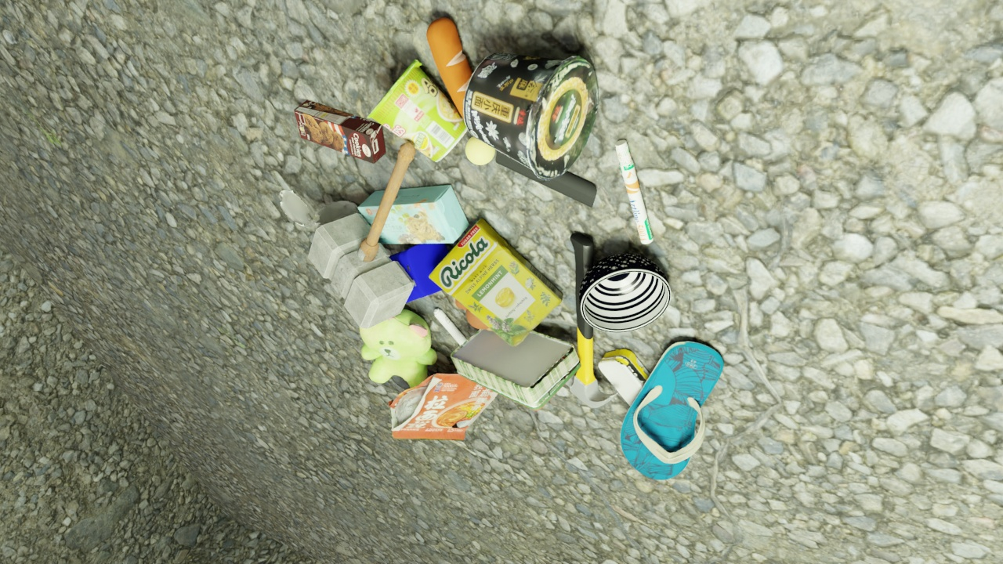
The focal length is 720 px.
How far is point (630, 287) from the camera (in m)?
0.937
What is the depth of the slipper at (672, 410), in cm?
108.5
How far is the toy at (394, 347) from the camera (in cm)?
136.0
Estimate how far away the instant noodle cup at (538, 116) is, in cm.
82.7
